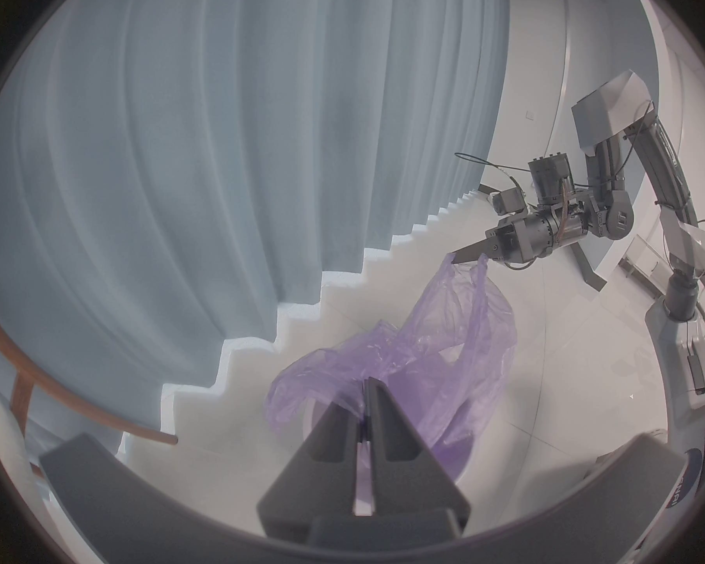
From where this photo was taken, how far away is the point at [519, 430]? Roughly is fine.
About 0.33 m
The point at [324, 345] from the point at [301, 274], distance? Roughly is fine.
About 0.20 m
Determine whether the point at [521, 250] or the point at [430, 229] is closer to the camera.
The point at [521, 250]
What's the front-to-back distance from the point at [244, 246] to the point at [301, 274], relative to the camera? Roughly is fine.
About 0.16 m
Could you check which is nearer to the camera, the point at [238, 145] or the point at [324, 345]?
The point at [238, 145]
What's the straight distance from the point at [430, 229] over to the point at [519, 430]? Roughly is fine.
About 0.98 m
